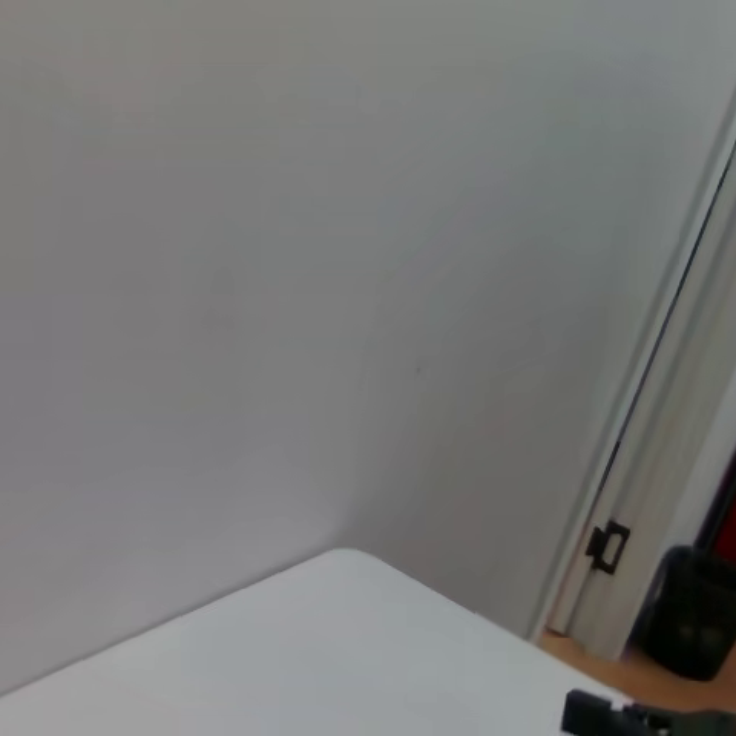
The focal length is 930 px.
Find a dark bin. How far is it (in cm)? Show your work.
Location: (693, 615)
Opposite edges: (668, 670), (723, 560)
Size in pixels = √((723 − 668)² + (670 − 560)²) = 123 px
Physical size ≈ 23.5 cm
Distance = focal length × physical size ÷ size in pixels = 930 × 23.5 ÷ 123 = 177.7 cm
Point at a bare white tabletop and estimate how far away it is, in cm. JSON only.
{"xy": [325, 661], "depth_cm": 59.4}
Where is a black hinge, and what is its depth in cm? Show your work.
Location: (604, 546)
Opposite edges: (595, 570), (616, 522)
Size in pixels = √((616 − 595)² + (570 − 522)²) = 52 px
Physical size ≈ 10.1 cm
Distance = focal length × physical size ÷ size in pixels = 930 × 10.1 ÷ 52 = 180.6 cm
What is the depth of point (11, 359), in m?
0.415
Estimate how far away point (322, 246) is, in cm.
57.5
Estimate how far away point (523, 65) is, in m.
0.694
